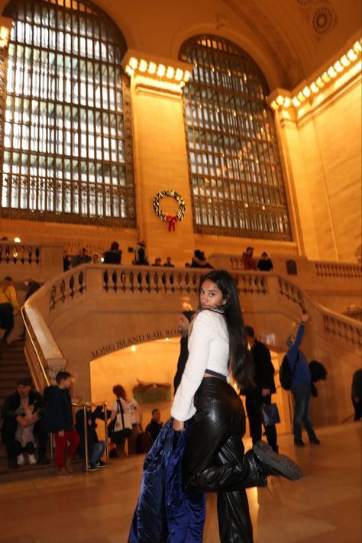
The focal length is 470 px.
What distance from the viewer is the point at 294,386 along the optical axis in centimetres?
682

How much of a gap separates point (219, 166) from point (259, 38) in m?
7.61

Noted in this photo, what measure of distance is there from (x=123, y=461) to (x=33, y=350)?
2507 millimetres

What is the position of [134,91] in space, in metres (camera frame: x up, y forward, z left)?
(7.34, 19.06, 1.88)

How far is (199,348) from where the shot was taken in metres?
2.43

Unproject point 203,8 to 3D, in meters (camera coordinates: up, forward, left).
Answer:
(12.15, 21.64, -1.04)

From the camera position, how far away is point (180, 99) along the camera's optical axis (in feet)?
65.1

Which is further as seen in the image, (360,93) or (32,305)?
(360,93)

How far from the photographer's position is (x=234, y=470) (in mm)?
2301

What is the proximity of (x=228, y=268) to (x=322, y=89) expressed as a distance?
1264 centimetres

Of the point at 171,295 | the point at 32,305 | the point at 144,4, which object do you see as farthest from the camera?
the point at 144,4

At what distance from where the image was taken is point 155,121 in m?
18.8

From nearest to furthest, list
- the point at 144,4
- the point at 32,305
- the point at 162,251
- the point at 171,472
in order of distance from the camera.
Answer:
the point at 171,472, the point at 32,305, the point at 162,251, the point at 144,4

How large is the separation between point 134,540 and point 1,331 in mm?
8245

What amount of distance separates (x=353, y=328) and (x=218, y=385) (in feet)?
32.9

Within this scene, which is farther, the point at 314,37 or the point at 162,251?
the point at 314,37

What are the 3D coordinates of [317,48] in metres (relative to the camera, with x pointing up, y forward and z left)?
(10.14, 21.28, -6.20)

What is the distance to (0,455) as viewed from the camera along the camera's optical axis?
19.5ft

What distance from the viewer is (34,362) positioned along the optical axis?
7.61 meters

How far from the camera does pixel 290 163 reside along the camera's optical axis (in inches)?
843

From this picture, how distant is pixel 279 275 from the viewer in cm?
1238

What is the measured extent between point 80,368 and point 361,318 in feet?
29.0

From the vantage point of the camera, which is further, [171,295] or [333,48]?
[333,48]
